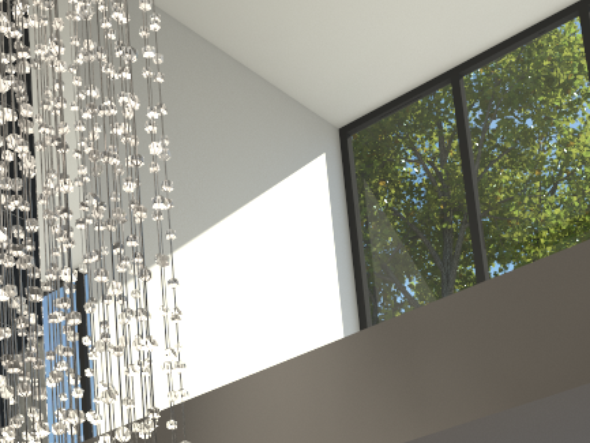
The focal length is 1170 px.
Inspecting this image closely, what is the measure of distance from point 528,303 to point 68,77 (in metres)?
3.01

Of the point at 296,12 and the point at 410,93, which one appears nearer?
the point at 296,12

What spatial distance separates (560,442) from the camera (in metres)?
4.54

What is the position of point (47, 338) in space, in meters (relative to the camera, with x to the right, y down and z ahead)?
(-1.14, 0.52, 5.48)

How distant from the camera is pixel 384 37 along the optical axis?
24.9 feet

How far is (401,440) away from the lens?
4.38m

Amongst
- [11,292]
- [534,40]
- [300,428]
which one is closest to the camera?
[11,292]

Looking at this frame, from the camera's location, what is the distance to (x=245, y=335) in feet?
21.9

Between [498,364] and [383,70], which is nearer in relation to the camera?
[498,364]

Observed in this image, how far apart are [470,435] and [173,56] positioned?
11.4 feet

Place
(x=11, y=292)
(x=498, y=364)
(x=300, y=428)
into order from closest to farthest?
(x=11, y=292)
(x=498, y=364)
(x=300, y=428)

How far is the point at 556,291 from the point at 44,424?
6.31ft

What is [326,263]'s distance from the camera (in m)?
7.64

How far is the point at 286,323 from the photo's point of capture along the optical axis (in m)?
7.05

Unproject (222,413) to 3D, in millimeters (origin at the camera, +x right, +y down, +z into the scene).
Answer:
(-310, 793, 5014)

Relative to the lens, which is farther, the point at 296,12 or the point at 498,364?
the point at 296,12

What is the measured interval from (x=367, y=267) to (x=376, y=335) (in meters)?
3.23

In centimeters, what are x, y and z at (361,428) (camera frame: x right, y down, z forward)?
(26, 77, 452)

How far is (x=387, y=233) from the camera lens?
7.83 metres

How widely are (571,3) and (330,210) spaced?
1844 mm

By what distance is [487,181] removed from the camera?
294 inches

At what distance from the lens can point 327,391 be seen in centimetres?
469

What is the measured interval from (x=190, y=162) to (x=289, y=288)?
3.08 ft
